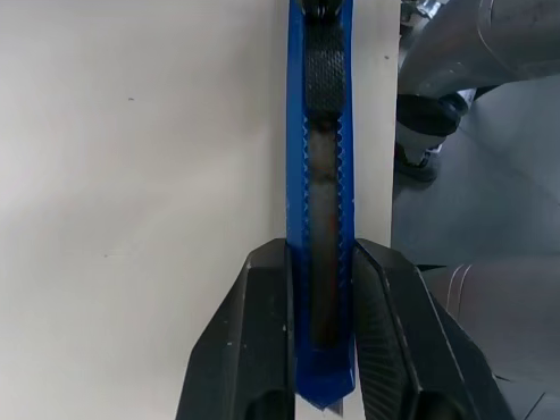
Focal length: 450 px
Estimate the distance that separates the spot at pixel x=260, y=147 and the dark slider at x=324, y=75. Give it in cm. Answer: 2.4 centimeters
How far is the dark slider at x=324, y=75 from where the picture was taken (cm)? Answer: 9.7 centimeters
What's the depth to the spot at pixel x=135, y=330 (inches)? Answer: 4.1 inches
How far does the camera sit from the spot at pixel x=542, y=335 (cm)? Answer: 28.2 centimeters
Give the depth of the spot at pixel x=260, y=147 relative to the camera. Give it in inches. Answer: 4.4 inches
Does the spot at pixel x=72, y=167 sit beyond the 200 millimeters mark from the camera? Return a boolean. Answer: false
